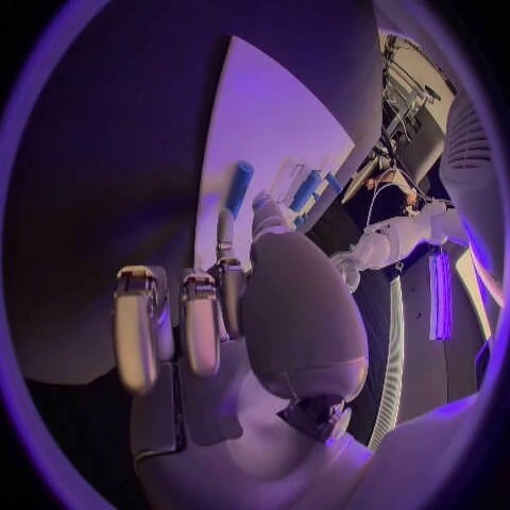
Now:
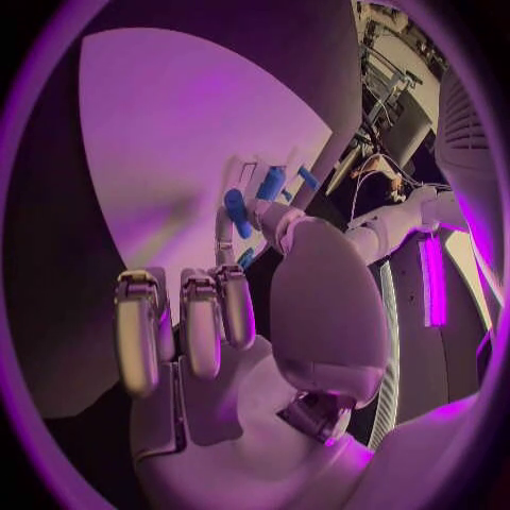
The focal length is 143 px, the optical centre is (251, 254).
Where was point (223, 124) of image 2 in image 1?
[288, 133]
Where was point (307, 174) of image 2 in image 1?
[333, 180]
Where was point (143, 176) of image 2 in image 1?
[235, 156]
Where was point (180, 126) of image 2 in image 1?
[266, 128]
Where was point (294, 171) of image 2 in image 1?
[323, 176]
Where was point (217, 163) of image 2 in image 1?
[278, 160]
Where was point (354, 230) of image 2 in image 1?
[369, 235]
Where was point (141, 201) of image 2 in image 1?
[227, 174]
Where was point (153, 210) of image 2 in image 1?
[231, 185]
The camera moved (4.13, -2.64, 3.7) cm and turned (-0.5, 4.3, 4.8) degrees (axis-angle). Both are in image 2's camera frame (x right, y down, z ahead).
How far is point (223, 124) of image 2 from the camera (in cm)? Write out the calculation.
Same point in image 1: (288, 133)
Lens distortion: too large to triangulate
Depth by eye ≈ 9.0 cm
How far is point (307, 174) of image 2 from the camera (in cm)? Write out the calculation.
Same point in image 1: (333, 180)
Lens distortion: too large to triangulate
Depth by eye ≈ 23.5 cm
